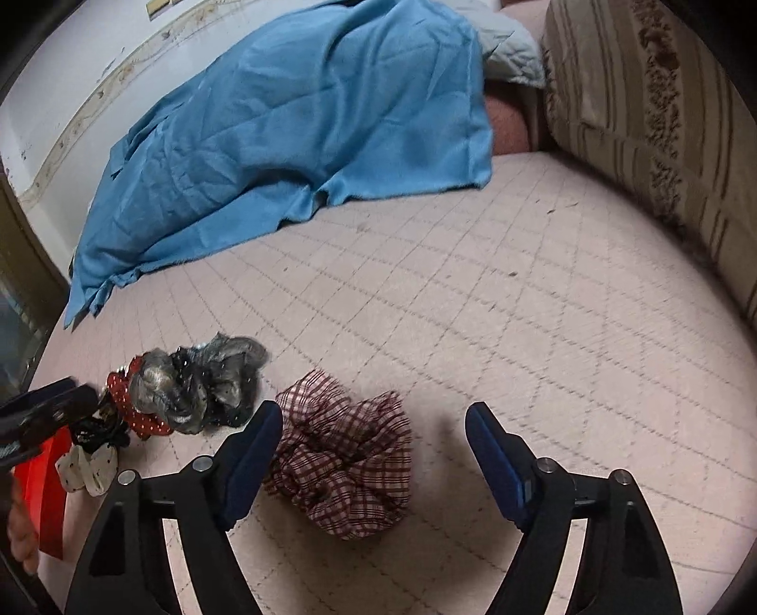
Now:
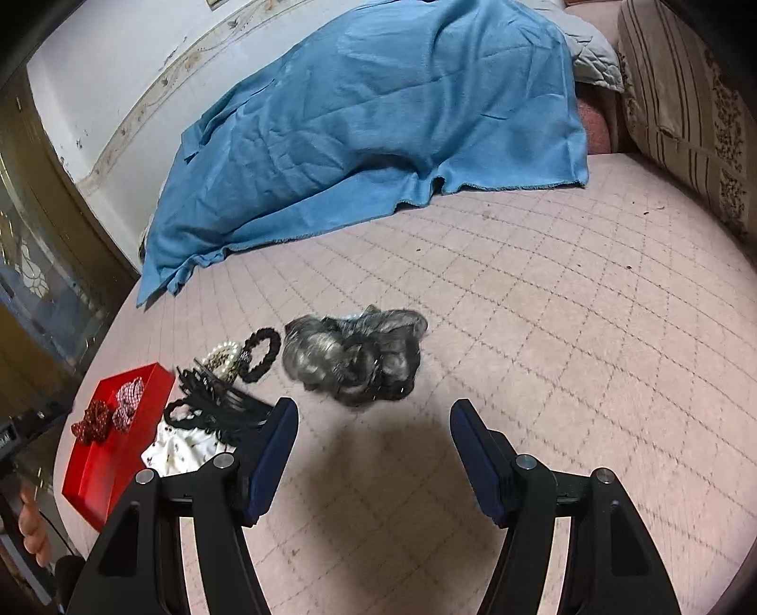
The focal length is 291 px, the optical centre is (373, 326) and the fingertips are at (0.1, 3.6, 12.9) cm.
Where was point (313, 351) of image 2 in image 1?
[148, 384]
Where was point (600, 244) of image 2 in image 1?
[481, 250]
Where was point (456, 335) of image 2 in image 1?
[298, 361]
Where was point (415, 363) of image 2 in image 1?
[248, 391]
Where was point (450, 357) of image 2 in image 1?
[286, 385]
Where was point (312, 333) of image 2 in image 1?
[150, 367]
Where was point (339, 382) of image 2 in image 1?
[166, 412]
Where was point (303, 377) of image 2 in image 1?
[142, 408]
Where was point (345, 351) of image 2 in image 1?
[179, 381]
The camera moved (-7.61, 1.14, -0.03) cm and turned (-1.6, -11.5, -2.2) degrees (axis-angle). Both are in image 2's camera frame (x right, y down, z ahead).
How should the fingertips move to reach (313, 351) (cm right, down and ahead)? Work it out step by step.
In image 1: (148, 384)
Lens distortion: too large to triangulate
Depth ≈ 16.8 cm
Right of the camera = (x - centre x) * depth / focal length = (313 - 373) * 16.8 / 291 = -3.5 cm
Down from the camera = (y - centre y) * depth / focal length = (351 - 326) * 16.8 / 291 = 1.4 cm
Offset = (right, down, depth) - fingertips = (-3.5, 1.4, 16.8) - (0.1, 3.6, 12.9) = (-3.6, -2.2, 3.9) cm
If I closed now, would that point be between the fingertips? no
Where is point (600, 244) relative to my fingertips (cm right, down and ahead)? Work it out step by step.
In image 1: (481, 250)
Lens distortion: too large to triangulate
Depth ≈ 20.2 cm
Right of the camera ≈ 21.2 cm
Down from the camera ≈ -7.6 cm
Offset = (right, down, depth) - fingertips = (21.2, -7.6, 20.2) - (0.1, 3.6, 12.9) = (21.1, -11.2, 7.3) cm
If I closed now, would that point be between the fingertips? no
